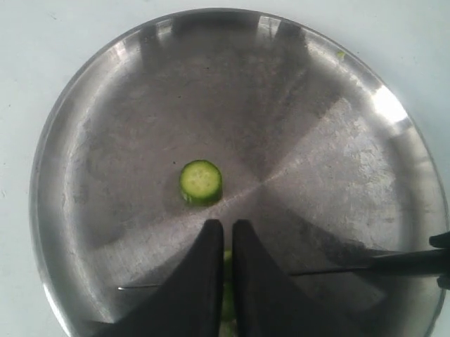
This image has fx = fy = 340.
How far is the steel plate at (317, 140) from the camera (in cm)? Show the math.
Physical span ≈ 26.8 cm
Opposite edges: (30, 200), (401, 106)
Apparent span = √((401 − 30)² + (200 − 106)²) = 383 px
Distance from the camera = focal length × physical span / apparent span = 340 × 26.8 / 383 = 23.8 cm
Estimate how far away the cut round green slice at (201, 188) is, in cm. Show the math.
Physical span ≈ 2.7 cm
Opposite edges: (201, 160), (201, 206)
Apparent span = 206 − 160 = 46 px
Distance from the camera = focal length × physical span / apparent span = 340 × 2.7 / 46 = 20.0 cm
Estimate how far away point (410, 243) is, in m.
0.23
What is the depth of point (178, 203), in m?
0.20
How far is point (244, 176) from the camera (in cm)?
22.5
